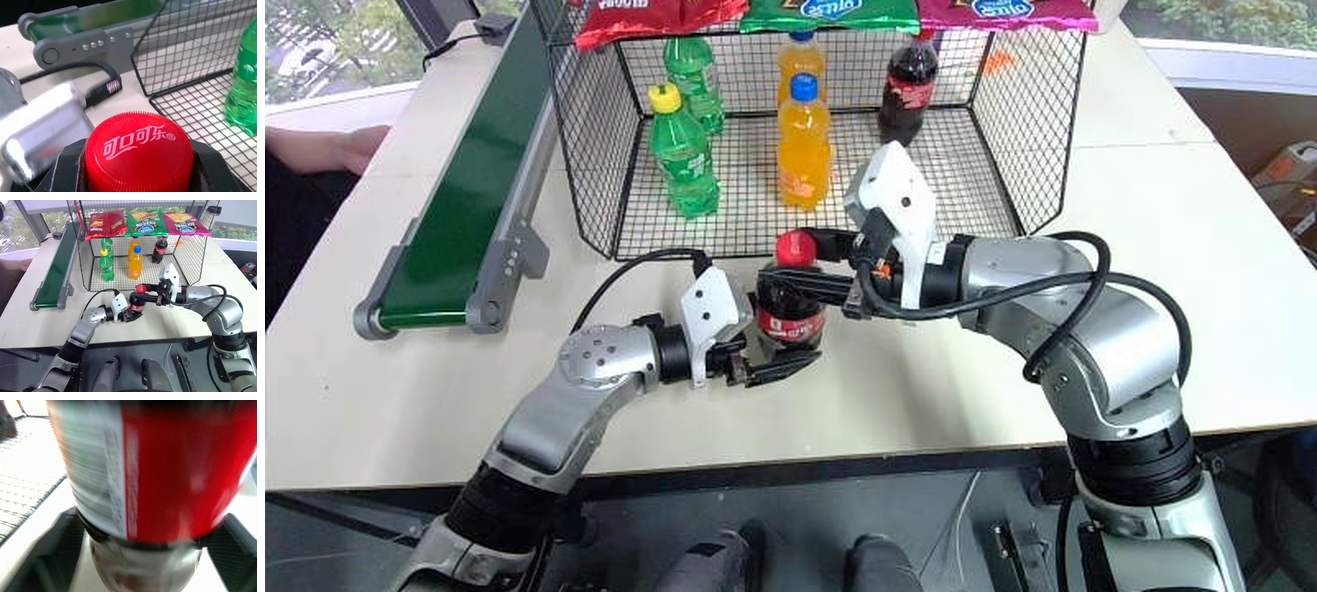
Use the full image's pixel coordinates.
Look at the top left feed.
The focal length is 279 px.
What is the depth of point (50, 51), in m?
0.34
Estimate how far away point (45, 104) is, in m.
0.12
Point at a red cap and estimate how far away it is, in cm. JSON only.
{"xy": [139, 163], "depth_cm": 7.1}
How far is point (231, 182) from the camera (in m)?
0.07
